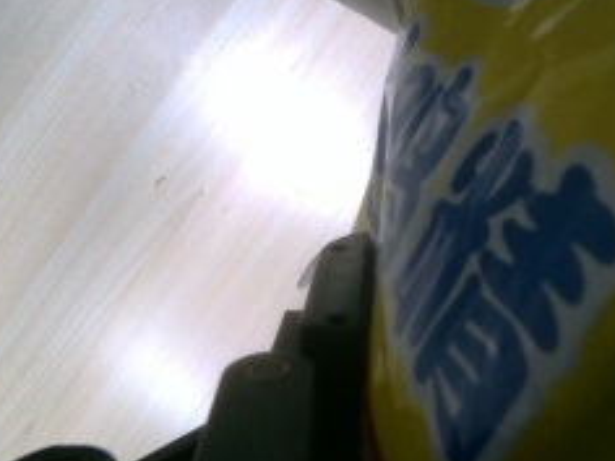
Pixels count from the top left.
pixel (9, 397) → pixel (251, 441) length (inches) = 11
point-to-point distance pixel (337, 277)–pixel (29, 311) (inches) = 8
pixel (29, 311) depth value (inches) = 11
